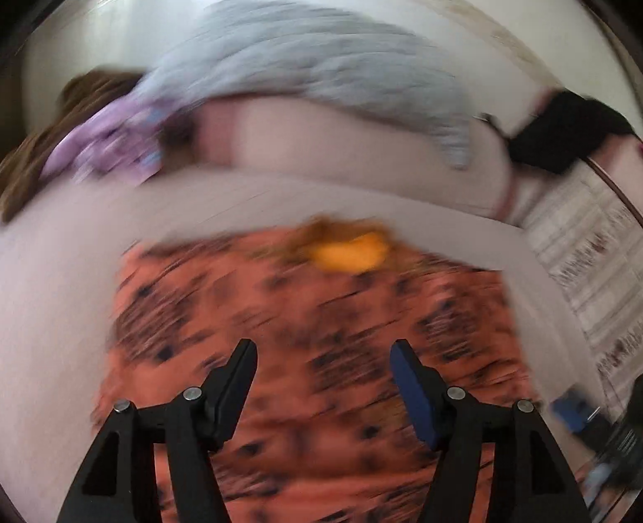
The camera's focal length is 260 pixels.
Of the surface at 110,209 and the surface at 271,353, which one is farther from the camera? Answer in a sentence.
It would be the surface at 110,209.
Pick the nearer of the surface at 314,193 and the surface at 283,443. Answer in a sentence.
That would be the surface at 283,443.
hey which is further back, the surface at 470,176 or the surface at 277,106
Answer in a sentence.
The more distant is the surface at 470,176.
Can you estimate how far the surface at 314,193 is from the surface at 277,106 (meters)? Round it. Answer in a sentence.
That's roughly 0.18 m.
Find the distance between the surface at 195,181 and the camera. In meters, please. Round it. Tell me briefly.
Approximately 0.39 m.
